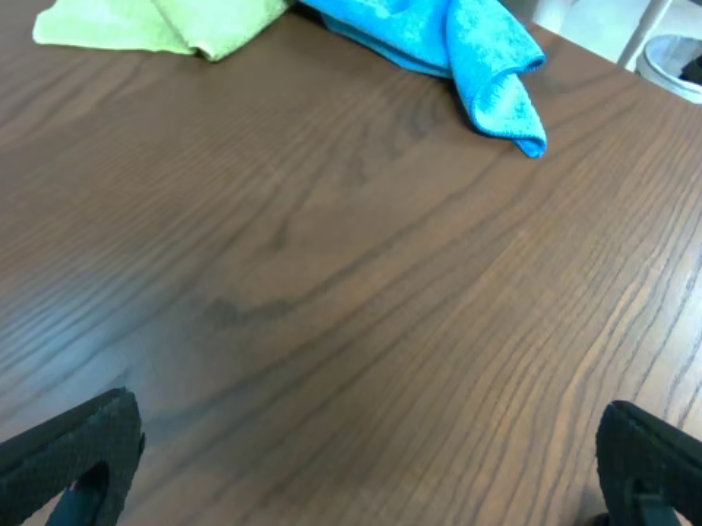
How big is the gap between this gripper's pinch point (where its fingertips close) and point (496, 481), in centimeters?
15.1

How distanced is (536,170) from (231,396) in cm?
24.9

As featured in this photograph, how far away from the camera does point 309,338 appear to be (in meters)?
0.249

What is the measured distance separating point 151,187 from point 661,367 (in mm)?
314

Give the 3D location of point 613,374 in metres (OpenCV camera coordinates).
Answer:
(0.140, 0.060, 0.247)

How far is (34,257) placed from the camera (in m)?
0.265

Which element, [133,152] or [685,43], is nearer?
[133,152]

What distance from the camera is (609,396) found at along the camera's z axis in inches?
9.44

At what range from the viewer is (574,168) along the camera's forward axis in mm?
333

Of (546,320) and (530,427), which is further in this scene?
(546,320)

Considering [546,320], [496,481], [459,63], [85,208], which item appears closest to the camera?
[496,481]

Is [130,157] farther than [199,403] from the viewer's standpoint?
Yes

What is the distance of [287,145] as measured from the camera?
12.88 inches

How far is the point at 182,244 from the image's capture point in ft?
0.905

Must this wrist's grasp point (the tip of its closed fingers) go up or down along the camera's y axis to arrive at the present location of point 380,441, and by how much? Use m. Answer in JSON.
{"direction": "down", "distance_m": 0.049}

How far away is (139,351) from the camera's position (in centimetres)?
23.9

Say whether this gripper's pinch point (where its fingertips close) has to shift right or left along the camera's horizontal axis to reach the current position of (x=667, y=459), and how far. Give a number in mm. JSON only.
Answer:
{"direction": "right", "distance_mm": 47}

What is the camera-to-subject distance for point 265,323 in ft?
0.827

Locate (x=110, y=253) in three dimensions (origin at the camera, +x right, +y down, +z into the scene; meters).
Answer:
(-0.135, -0.005, 0.270)

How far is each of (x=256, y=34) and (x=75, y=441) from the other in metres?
0.389

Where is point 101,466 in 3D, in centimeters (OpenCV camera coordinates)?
(-4.4, 3.6, 8.4)

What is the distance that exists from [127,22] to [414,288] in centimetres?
32.1

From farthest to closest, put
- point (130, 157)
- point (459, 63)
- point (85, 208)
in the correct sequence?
1. point (459, 63)
2. point (130, 157)
3. point (85, 208)

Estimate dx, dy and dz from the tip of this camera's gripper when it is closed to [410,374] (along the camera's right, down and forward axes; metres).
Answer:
(0.027, 0.022, 0.146)

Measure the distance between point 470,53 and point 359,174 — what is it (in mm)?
124

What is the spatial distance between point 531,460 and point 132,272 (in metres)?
0.228

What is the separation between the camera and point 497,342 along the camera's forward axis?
254mm
